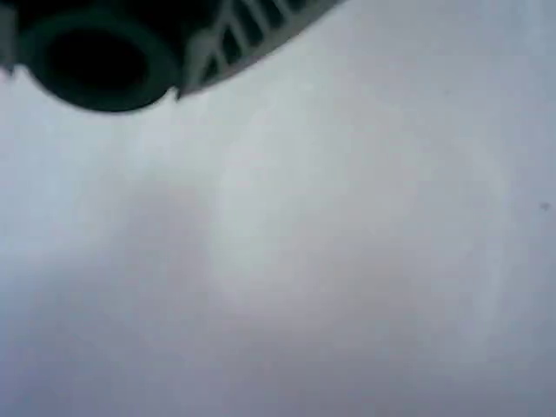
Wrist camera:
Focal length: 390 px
Can you tell how far the point at <523, 55> is from the camera?
A. 1.5 inches
B. 3.7 inches
C. 2.4 inches
D. 5.8 inches
D
Tell me the distance from the camera to the point at <554, 155>.
A. 1.7 inches
B. 6.4 inches
C. 4.1 inches
D. 2.7 inches
B
How long would a straight line from the point at <523, 55> to the point at <554, 155> be?
A. 13.3 inches
B. 1.8 inches
C. 6.8 inches
D. 3.4 inches
B
